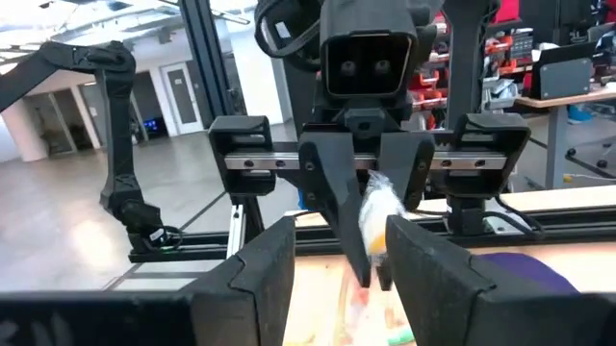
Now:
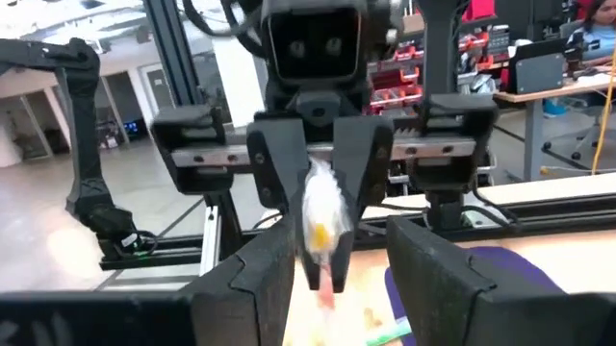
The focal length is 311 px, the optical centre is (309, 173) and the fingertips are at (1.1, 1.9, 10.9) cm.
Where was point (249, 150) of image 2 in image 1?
[300, 159]
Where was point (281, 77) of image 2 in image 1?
[330, 92]
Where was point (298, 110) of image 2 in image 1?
[346, 123]
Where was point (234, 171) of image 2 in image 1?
[276, 174]
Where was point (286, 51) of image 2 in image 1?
[338, 69]
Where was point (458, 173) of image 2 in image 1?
[489, 185]
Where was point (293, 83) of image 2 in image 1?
[340, 97]
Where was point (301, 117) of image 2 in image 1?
[350, 131]
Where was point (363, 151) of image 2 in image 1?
[406, 164]
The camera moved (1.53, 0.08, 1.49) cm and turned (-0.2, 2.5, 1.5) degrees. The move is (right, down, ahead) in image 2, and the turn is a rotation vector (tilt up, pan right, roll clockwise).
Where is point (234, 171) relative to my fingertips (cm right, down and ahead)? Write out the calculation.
Same point in image 1: (276, 174)
Lens distortion: small
Corrected for the turn = (276, 174) rotated by (0.2, -2.5, -1.5) degrees = (262, 174)
Shift in x = 262 - 234 = 28 px
Pixels from centre = 262 - 309 = -47 px
Depth = (focal length × move right - pixels from centre × move ahead) / shift = (311 × 1.53 - (-47) × 1.49) / 28 = (475.83 - (-70.03)) / 28 = 545.86 / 28 = 19.5 cm
Right of the camera = (x - centre x) × depth / focal length = (234 - 309) × 19.5 / 311 = -4.7 cm
Down from the camera = (y - centre y) × depth / focal length = (171 - 173) × 19.5 / 311 = -0.1 cm
Offset = (right, down, depth) - fingertips = (-4.7, -0.1, 19.5) - (1.1, 1.9, 10.9) = (-5.8, -2.0, 8.6) cm
Is that point where the fingertips would close? no
